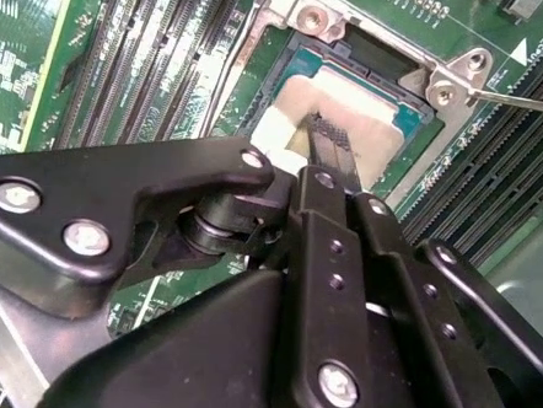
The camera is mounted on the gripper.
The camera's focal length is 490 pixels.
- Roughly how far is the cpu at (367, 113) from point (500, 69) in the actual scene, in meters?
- Around 0.043 m.
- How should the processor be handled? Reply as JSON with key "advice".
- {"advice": "Hold it by its edges, keep it level, and avoid touching the contacts underneath."}
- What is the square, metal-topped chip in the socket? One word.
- CPU
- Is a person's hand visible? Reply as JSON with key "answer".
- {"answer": "no"}
